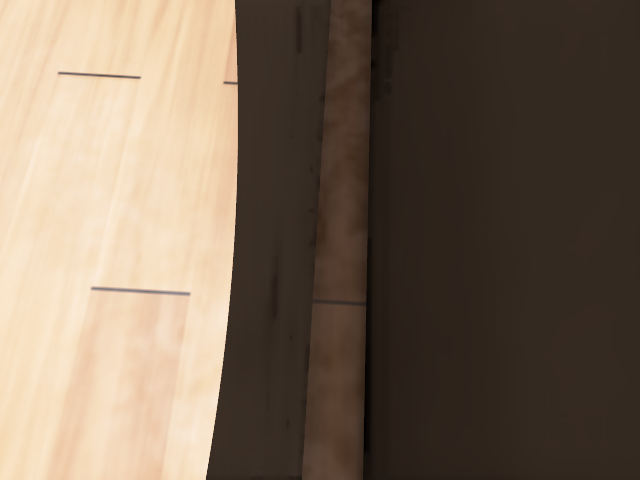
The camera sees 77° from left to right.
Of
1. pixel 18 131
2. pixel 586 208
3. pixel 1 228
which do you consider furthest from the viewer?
pixel 18 131

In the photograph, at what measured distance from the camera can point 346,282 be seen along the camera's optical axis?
533 mm

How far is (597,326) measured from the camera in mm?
94

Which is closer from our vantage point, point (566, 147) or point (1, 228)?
point (566, 147)

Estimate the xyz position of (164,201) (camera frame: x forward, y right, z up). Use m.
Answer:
(0.564, -0.219, 0.054)

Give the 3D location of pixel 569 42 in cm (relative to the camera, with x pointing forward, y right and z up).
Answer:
(11.1, 6.9, 5.5)

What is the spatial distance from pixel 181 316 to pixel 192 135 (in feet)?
0.878

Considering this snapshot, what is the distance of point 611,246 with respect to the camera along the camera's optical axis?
0.091 m

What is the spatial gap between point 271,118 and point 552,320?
0.111 metres

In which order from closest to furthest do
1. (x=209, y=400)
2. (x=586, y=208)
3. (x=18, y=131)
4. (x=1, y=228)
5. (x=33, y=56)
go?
(x=586, y=208) → (x=209, y=400) → (x=1, y=228) → (x=18, y=131) → (x=33, y=56)

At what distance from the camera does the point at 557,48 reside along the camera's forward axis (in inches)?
4.59

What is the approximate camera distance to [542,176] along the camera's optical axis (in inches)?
4.75

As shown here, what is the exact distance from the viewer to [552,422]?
4.28 inches

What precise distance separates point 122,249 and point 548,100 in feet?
1.774

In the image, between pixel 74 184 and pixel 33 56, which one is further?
pixel 33 56

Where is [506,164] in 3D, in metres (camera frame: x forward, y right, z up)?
(0.145, 0.067, 0.027)

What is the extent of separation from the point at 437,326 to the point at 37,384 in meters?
0.505

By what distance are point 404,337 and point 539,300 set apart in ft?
0.596

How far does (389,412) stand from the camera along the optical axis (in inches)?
13.02

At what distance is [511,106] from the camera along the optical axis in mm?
144

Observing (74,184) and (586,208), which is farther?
(74,184)

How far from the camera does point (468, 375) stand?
0.169 metres
